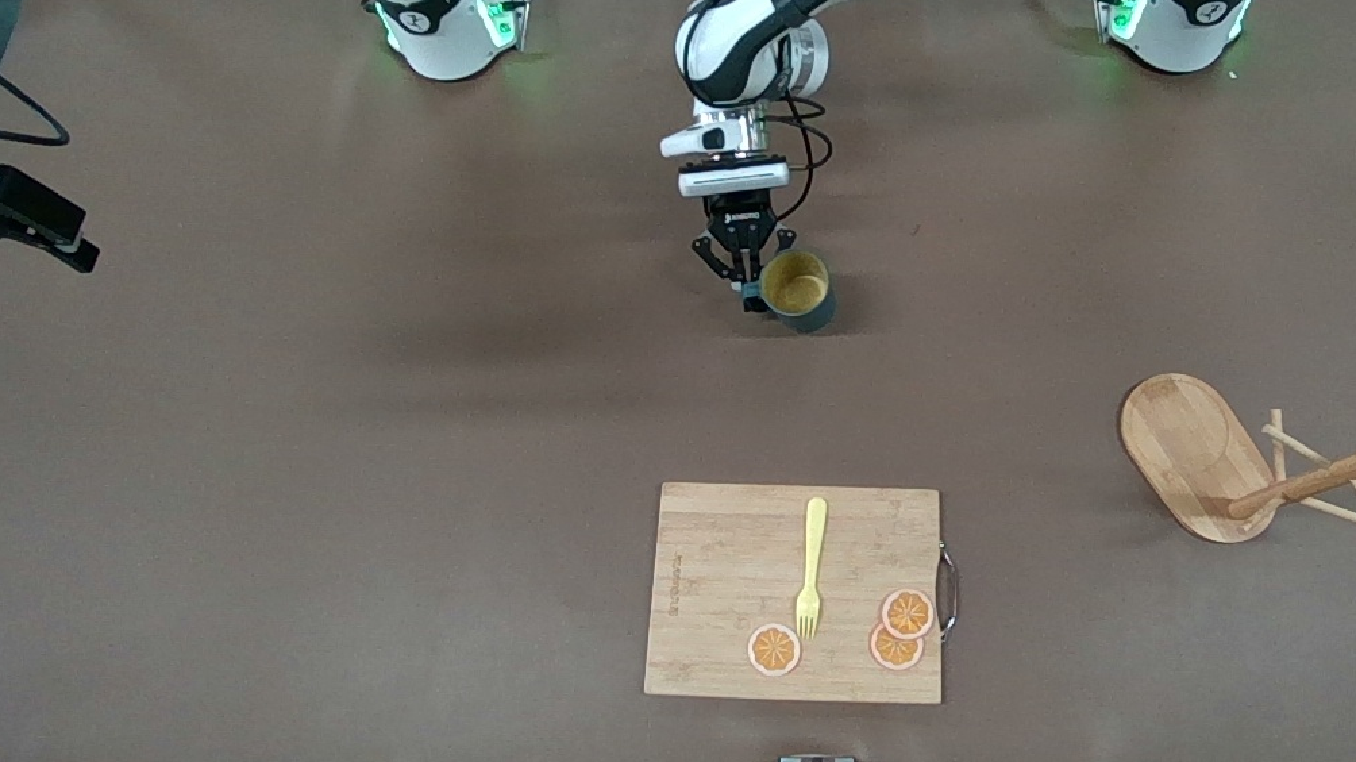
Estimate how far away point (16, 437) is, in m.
1.10
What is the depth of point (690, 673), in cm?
98.3
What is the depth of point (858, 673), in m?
0.98
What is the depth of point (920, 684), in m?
0.98
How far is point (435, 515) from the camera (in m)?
1.07
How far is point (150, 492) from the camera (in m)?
1.08
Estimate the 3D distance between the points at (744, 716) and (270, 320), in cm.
79.3
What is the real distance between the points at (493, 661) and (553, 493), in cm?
19.7
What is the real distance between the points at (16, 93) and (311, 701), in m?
1.00
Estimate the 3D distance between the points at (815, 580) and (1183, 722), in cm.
43.0
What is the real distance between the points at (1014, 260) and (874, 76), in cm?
34.0
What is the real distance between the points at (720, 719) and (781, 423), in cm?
34.4
